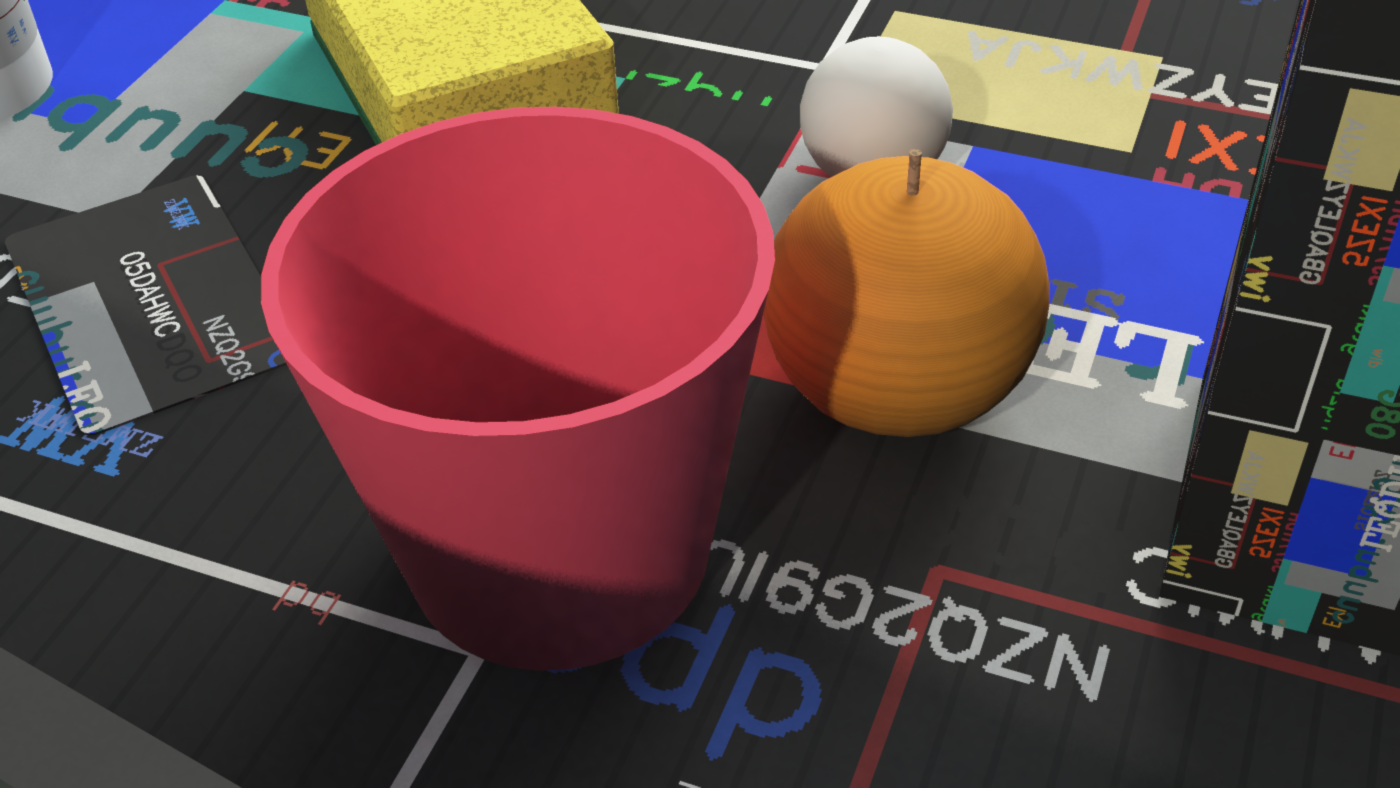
[request] How far is the cup near <526, 326> away from the spot at <578, 632>? (in cm)
[reply] 7.1
[request] What's the distance from my viewpoint to the spot at <1238, 664>? (in cm)
[reply] 32.4
[request] dist the card near <145, 303> to the ball near <874, 105>? (in cm)
[reply] 19.0
[request] Taking the cup near <526, 326> as the closer one, how much farther is the ball near <874, 105>? (in cm)
[reply] 5.7
[request] Depth to the card near <145, 303>, please. (in cm)
[reply] 41.1
[request] Which has the lower depth value, the spot at <1297, 474> or the spot at <106, 764>?
[reply] spot at <106, 764>
[request] I need to know: is the spot at <286, 648> over 22 cm from the camera?
[reply] yes
[request] Which of the spot at <19, 32> or the spot at <578, 632> is the shorter distance from the camera?
[reply] spot at <578, 632>
